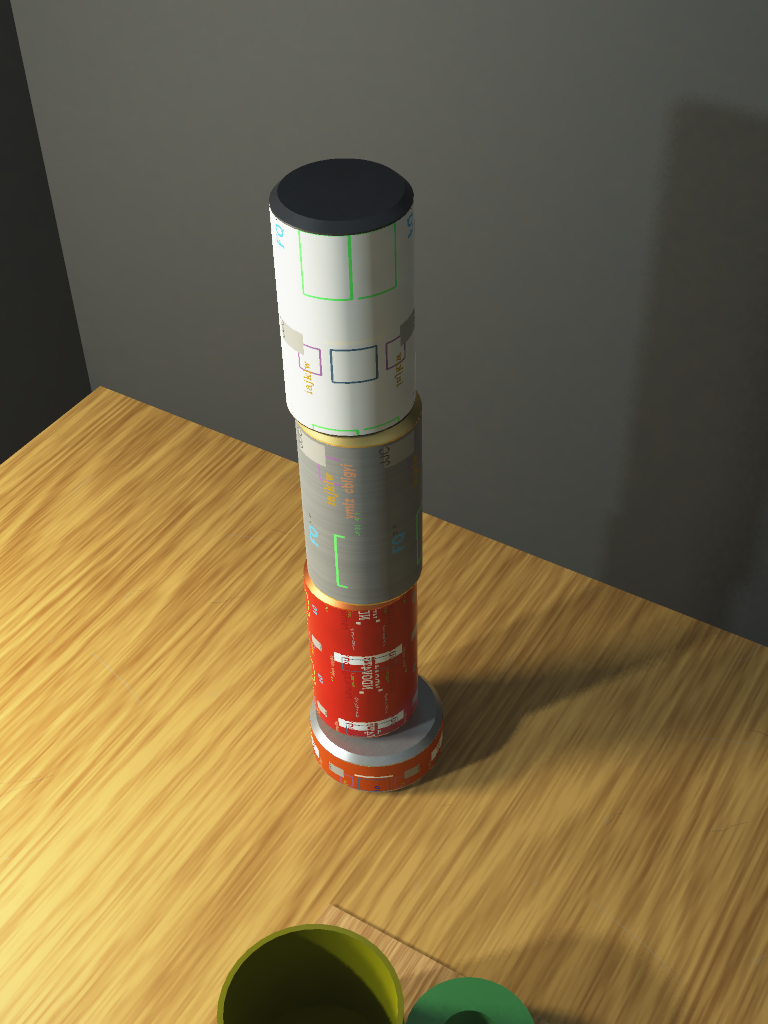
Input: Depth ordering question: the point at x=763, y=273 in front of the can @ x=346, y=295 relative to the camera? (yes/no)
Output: no
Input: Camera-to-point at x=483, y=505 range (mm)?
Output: The point at x=483, y=505 lies at roughly 1002 mm from the camera.
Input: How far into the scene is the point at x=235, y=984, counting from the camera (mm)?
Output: From the lens, the point at x=235, y=984 is about 671 mm away.
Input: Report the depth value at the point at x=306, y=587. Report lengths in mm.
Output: The range from the camera to the point at x=306, y=587 is 773 mm.
